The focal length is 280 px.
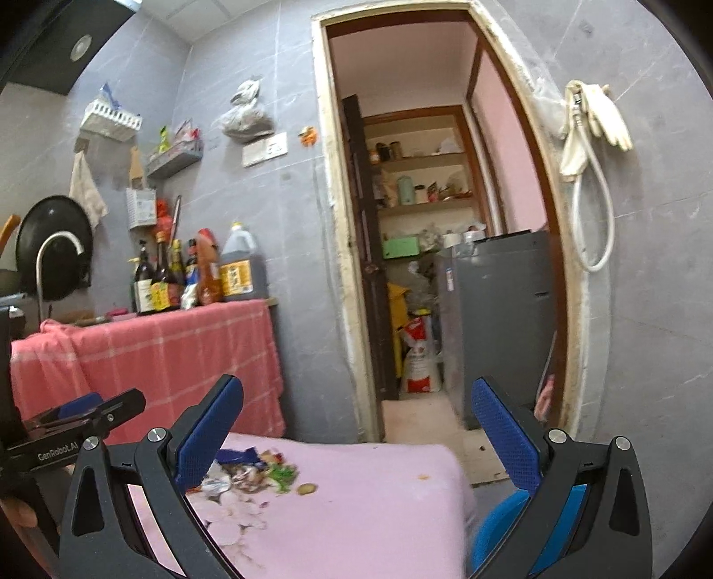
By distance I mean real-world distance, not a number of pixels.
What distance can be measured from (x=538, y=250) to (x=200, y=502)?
52.24 inches

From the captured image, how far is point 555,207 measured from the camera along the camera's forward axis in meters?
0.661

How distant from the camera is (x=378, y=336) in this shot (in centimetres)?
157.8

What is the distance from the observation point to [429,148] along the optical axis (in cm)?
192.8

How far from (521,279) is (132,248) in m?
1.549

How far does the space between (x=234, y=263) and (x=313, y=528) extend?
714 millimetres

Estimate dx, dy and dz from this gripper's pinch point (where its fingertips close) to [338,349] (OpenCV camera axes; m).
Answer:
(-0.047, 0.118, 0.668)

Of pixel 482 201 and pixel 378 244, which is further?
pixel 482 201

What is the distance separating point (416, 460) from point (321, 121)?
36.43 inches

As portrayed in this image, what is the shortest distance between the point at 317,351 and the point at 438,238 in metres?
1.374

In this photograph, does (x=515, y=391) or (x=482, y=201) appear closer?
(x=515, y=391)

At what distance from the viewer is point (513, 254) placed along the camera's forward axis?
1.000 meters

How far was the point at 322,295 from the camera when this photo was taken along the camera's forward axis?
0.794m

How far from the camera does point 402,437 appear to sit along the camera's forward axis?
3.833 ft

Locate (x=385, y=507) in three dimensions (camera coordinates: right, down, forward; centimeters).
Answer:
(3.6, 23.7, 24.1)

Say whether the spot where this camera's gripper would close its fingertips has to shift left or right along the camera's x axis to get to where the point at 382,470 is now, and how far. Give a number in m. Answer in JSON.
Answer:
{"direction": "right", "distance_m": 0.037}

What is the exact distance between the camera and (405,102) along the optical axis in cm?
180.1

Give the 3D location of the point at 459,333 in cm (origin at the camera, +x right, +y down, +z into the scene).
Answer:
(45.5, 15.9, 111.7)

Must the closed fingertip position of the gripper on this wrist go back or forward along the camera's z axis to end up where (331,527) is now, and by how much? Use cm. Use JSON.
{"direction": "forward", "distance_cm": 8.5}

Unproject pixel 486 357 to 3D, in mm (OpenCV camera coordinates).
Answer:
(563, 259, 1049)

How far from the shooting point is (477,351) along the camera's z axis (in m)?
1.054

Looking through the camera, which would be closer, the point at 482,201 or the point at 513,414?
the point at 513,414

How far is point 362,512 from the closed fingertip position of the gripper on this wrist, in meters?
0.232

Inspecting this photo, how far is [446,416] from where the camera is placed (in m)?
1.282

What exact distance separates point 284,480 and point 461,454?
92.9 cm

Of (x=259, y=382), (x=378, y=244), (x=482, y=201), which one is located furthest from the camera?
(x=482, y=201)

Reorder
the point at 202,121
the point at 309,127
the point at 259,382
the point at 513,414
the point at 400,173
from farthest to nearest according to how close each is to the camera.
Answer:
the point at 400,173
the point at 202,121
the point at 309,127
the point at 259,382
the point at 513,414
